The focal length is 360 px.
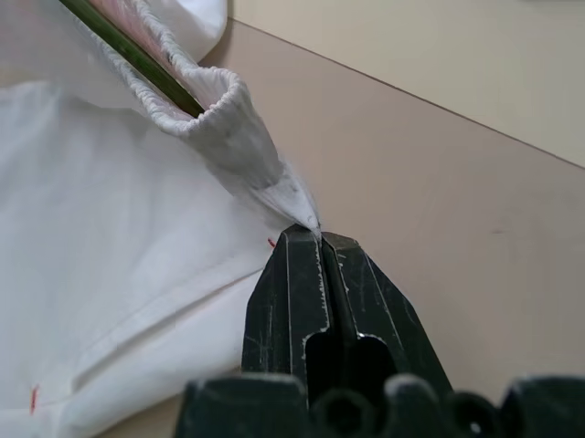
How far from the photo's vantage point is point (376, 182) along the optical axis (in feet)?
0.735

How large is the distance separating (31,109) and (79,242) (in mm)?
110

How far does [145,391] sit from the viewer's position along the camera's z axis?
0.484 ft

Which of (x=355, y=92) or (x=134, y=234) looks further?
(x=355, y=92)

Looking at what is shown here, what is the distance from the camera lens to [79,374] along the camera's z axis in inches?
6.11

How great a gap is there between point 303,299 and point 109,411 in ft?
0.434

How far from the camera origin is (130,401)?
14.8 centimetres

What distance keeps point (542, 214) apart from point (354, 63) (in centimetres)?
17.7

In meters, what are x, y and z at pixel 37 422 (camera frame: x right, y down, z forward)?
(-0.105, 0.086, 0.151)

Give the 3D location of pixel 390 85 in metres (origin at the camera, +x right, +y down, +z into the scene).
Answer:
(0.080, -0.103, 0.277)

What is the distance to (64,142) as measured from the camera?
22.6 cm

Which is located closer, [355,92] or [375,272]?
[375,272]

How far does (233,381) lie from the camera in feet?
0.157

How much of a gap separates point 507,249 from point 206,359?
0.168m

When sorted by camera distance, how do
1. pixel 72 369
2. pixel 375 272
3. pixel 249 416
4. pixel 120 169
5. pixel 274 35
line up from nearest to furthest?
pixel 249 416 → pixel 375 272 → pixel 72 369 → pixel 120 169 → pixel 274 35

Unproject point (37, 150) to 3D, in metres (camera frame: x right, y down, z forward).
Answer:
(-0.157, -0.043, 0.225)

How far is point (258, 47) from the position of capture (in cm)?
31.7

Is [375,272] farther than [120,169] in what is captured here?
No

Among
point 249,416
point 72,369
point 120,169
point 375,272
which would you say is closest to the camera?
point 249,416

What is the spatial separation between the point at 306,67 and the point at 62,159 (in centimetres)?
19.3

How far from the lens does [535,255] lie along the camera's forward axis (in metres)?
0.194

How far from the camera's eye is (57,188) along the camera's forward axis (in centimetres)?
21.5
